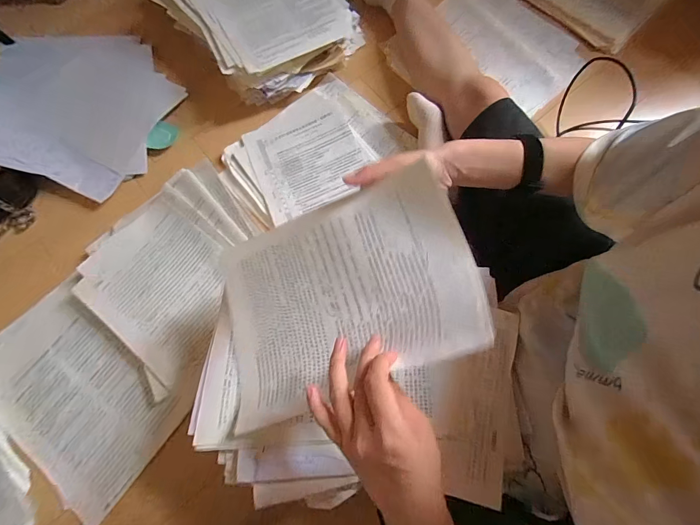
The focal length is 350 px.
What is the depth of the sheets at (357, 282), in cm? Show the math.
Edges: (233, 347), (475, 259)
Real size ≈ 24.8 cm
Size in pixels = √((475 - 233)² + (347 - 259)²) = 258 px
Distance from the camera = focal length × real size / size in pixels = 350 × 24.8 / 258 = 33.6 cm
